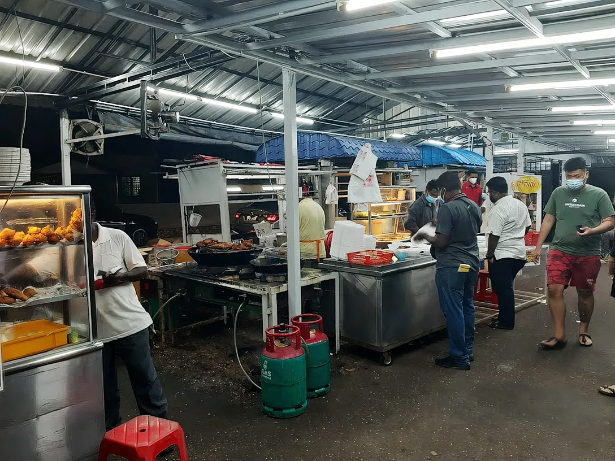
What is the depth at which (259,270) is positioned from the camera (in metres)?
4.42

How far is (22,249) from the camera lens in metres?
2.73

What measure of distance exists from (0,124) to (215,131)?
4.20 m

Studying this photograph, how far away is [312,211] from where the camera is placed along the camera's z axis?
19.9ft

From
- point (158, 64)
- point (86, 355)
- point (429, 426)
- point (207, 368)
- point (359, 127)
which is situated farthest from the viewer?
point (359, 127)

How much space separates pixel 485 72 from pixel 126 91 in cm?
631

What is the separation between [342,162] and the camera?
10.8 m

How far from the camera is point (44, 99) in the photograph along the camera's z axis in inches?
308

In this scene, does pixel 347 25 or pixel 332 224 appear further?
pixel 332 224

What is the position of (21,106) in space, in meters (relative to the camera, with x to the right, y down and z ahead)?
(-4.50, -1.95, 7.20)

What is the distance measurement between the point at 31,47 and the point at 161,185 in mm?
3471

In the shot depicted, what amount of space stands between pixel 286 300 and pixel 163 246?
2.43 m

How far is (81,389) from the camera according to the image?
110 inches

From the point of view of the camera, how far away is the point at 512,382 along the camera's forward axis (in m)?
4.08

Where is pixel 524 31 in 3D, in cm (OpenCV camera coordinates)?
(150, -138, 317)

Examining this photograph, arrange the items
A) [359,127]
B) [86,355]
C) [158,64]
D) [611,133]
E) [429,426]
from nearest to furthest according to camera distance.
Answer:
[86,355], [429,426], [158,64], [611,133], [359,127]

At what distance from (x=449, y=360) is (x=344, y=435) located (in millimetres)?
1666

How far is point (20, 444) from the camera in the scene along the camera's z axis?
255 centimetres

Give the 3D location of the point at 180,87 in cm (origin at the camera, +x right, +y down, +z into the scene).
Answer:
(-247, -279, 891)

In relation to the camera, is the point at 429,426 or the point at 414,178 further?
the point at 414,178

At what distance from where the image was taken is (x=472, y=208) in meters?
4.35

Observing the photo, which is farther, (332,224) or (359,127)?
(359,127)

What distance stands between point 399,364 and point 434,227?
63.6 inches
